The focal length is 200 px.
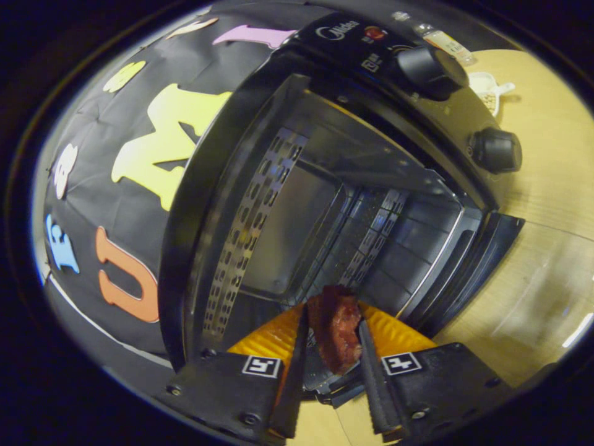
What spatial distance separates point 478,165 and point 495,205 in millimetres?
46

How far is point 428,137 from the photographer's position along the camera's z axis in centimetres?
7.2

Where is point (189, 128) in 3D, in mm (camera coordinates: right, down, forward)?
(-288, -271, 396)

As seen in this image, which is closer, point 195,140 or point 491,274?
point 491,274

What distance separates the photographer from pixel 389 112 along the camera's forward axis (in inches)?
2.66

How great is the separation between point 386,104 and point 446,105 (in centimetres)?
3.8

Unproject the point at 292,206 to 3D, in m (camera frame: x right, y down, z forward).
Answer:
(-0.006, -0.028, 0.298)

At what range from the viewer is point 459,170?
3.13 inches

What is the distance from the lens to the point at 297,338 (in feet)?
0.278

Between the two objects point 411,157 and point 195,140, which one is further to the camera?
point 195,140

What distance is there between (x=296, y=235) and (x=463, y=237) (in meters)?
0.236

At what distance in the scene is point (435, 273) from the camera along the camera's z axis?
0.370 feet

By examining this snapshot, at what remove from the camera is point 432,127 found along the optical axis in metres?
0.066

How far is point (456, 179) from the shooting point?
0.085 meters

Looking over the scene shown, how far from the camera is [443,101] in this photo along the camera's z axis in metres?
0.059

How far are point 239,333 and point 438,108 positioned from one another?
0.300 meters

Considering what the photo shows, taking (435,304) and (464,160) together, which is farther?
(435,304)
